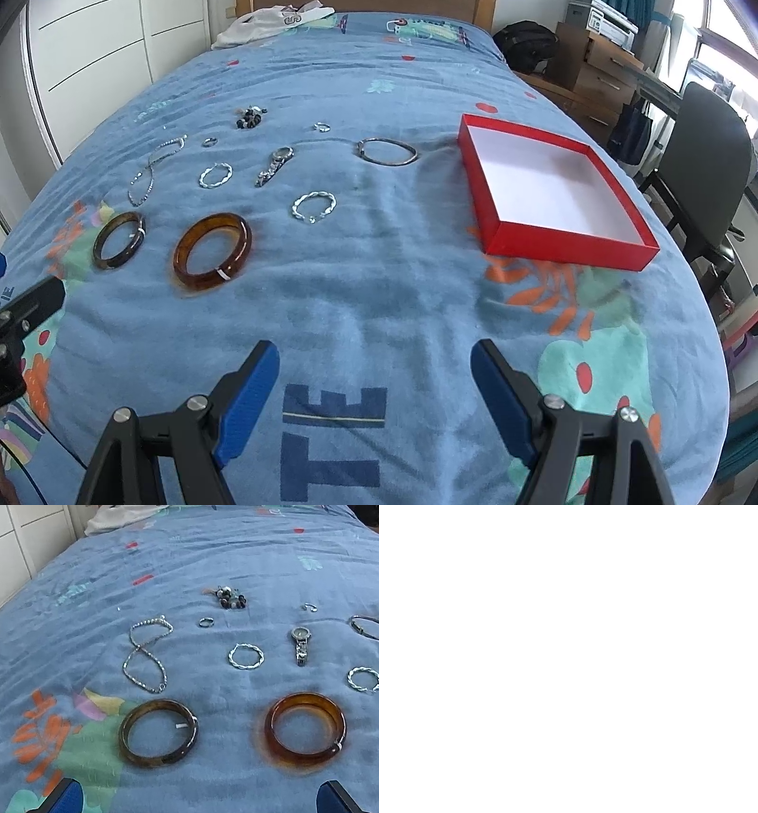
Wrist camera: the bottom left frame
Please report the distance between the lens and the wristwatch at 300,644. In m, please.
roughly 0.317 m
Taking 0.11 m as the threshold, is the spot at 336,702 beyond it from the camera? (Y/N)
Y
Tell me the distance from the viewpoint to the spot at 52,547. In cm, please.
roughly 154.5 cm
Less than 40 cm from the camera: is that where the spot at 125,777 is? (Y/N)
Y
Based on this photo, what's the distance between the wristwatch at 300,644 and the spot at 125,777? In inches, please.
roughly 9.7 in
